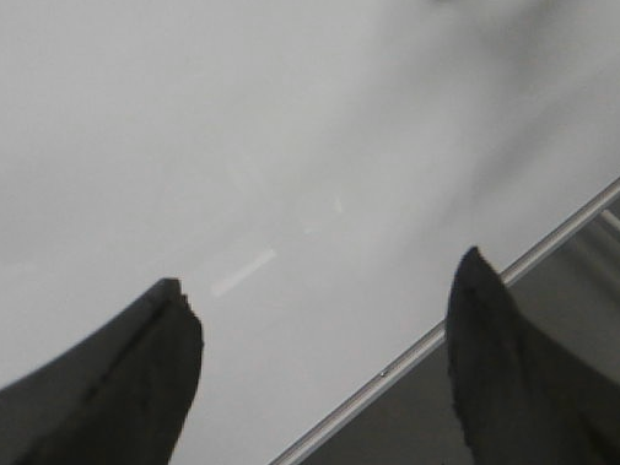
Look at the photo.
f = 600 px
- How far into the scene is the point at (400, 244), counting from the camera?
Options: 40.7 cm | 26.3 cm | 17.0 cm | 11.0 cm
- 40.7 cm
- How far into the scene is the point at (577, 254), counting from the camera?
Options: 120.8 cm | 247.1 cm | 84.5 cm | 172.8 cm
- 120.8 cm
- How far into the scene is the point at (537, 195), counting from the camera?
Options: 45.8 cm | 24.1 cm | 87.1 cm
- 45.8 cm
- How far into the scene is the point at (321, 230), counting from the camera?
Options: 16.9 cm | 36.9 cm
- 36.9 cm
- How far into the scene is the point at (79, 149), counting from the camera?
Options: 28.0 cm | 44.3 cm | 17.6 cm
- 28.0 cm
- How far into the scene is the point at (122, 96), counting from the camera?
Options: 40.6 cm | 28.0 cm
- 28.0 cm
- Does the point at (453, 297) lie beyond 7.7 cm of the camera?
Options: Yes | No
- Yes
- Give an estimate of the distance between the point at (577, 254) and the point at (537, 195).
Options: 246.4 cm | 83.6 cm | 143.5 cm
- 83.6 cm
